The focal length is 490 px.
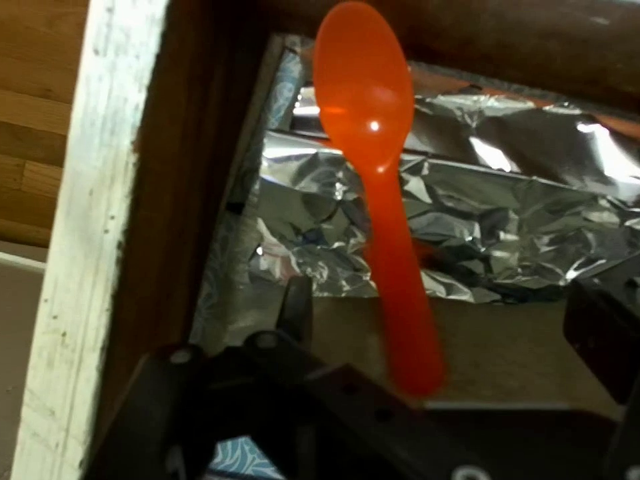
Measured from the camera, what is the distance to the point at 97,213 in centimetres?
13.6

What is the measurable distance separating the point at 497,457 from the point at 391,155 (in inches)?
4.38

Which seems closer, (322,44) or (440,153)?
(322,44)

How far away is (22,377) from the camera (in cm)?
30.0

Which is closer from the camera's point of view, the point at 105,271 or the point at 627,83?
the point at 105,271

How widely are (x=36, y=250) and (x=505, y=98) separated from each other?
581 millimetres

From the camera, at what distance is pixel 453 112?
0.647ft

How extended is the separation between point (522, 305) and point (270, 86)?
14.1 cm

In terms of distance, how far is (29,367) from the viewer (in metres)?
0.140

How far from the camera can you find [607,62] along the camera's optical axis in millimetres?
170

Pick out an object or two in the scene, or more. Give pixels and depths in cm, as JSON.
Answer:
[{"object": "foil", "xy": [523, 221], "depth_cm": 18.3}, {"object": "drawer", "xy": [89, 234], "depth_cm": 13.7}, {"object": "orange spoon", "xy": [388, 213], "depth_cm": 17.9}]

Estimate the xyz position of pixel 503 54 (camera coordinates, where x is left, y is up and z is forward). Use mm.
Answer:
(-71, 72, 186)

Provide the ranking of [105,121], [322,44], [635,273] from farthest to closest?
[635,273], [322,44], [105,121]

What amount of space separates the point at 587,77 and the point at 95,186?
182 mm

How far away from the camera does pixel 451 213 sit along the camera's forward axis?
0.599 ft

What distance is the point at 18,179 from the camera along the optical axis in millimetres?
913

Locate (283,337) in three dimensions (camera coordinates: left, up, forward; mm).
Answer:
(9, -23, 119)

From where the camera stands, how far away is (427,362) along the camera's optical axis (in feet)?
0.663
